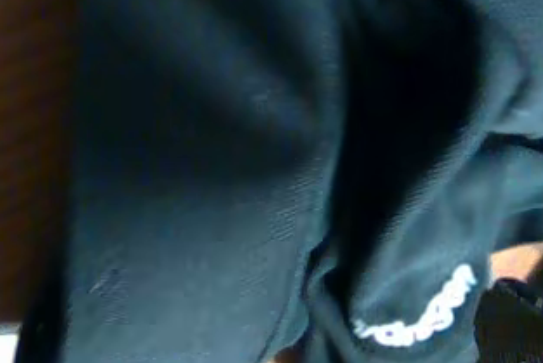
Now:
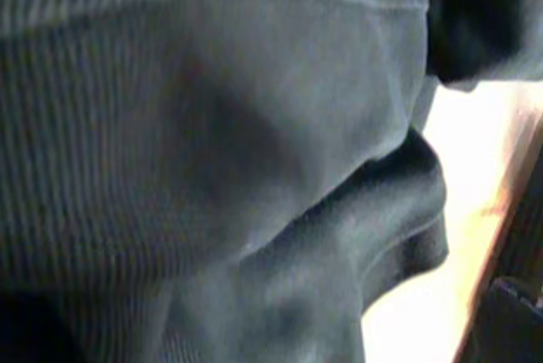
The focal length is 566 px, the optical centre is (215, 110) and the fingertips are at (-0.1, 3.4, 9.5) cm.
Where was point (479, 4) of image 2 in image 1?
out of view
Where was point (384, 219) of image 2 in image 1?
[527, 182]
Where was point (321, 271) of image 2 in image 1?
[490, 196]
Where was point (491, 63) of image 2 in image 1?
out of view
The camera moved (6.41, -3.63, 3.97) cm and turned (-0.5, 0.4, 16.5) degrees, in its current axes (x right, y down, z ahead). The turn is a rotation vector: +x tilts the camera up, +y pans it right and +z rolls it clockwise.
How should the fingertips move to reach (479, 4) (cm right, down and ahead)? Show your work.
Match in image 1: out of view, so can't triangulate
Depth by eye ≈ 18.1 cm
Right of the camera = (x − centre x) × depth / focal length = (479 − 215) × 18.1 / 566 = 8.4 cm
Down from the camera = (y − centre y) × depth / focal length = (4 − 110) × 18.1 / 566 = -3.4 cm
Offset = (right, down, depth) − fingertips = (8.4, -3.4, 18.1) − (-0.1, 3.4, 9.5) = (8.5, -6.8, 8.6) cm
If I closed now, would that point be between the fingertips? no
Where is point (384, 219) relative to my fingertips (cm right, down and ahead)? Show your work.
Match in image 1: (527, 182)
Lens distortion: small
Corrected for the turn = (527, 182) rotated by (0.5, -0.4, -16.5) degrees = (529, 86)
Disparity in x = 529 − 384 = 145 px
Pixels from centre = 529 − 215 = 314 px
Depth = (focal length × move right − pixels from centre × move ahead) / disparity = (566 × 6.41 − 314 × 3.97) / 145 = (3628.06 − 1246.58) / 145 = 2381.48 / 145 = 16.4 cm
Right of the camera = (x − centre x) × depth / focal length = (384 − 215) × 16.4 / 566 = 4.9 cm
Down from the camera = (y − centre y) × depth / focal length = (219 − 110) × 16.4 / 566 = 3.2 cm
Offset = (right, down, depth) − fingertips = (4.9, 3.2, 16.4) − (-0.1, 3.4, 9.5) = (5.0, -0.2, 6.9) cm
If I closed now, would that point be between the fingertips? no
